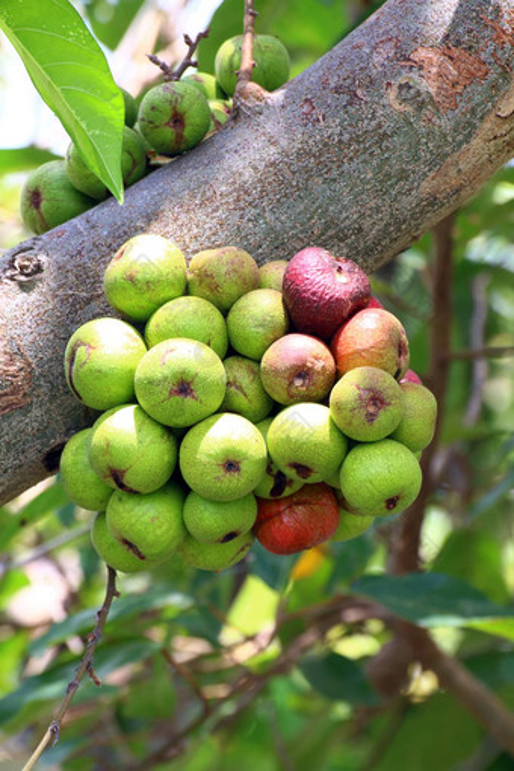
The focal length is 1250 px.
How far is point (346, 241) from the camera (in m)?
0.53
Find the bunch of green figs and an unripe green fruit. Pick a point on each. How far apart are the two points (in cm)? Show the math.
Bunch of green figs: pixel (239, 405), depth ≈ 48.5 cm
Unripe green fruit: pixel (103, 362), depth ≈ 47.4 cm
Difference across the image ≈ 5.4 cm
Depth difference = 48.5 − 47.4 = 1.1 cm
Distance = √(difference across the image² + depth difference²) = √(5.4² + 1.1²) = 5.5 cm
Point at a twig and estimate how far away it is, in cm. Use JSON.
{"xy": [437, 386], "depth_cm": 80.2}
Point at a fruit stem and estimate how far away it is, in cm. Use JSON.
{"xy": [185, 59], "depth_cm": 57.7}
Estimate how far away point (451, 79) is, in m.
0.53
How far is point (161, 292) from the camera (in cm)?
49.0
